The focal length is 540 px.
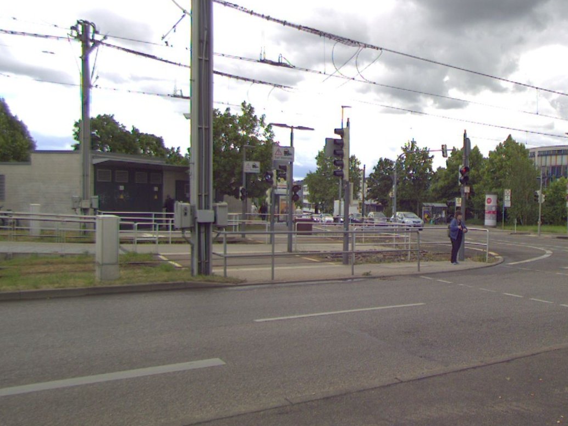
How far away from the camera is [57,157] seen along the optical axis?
29.2 meters

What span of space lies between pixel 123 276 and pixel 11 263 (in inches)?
198

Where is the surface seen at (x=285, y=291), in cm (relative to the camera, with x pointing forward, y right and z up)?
(956, 4, -132)

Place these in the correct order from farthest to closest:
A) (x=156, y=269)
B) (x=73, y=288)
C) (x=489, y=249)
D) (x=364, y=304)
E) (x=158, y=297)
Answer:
(x=489, y=249) → (x=156, y=269) → (x=73, y=288) → (x=158, y=297) → (x=364, y=304)

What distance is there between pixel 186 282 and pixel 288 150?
28.6ft

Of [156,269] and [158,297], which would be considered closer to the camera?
[158,297]

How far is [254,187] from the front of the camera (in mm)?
33023

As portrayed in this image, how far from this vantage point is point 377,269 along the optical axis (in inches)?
493

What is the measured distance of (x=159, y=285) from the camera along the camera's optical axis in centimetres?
1026

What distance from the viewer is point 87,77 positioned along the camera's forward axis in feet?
77.7

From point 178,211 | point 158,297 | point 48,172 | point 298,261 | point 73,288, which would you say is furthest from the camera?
point 48,172

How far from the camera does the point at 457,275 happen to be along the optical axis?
38.9 ft

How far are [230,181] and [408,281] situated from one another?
2389 centimetres

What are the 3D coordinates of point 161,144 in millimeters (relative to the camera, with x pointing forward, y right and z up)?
(63924, -13357, 7364)

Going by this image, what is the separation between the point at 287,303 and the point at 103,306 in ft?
8.71

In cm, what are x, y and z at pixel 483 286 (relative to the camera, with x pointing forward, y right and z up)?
(1022, 394, -139)

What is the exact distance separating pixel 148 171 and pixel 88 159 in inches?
174

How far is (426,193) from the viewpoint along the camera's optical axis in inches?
2946

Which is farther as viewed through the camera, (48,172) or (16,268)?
(48,172)

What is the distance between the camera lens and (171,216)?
11.6m

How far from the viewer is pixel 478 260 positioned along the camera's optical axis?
49.0ft

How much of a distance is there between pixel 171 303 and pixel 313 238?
15701mm

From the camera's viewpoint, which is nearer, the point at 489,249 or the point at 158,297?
the point at 158,297
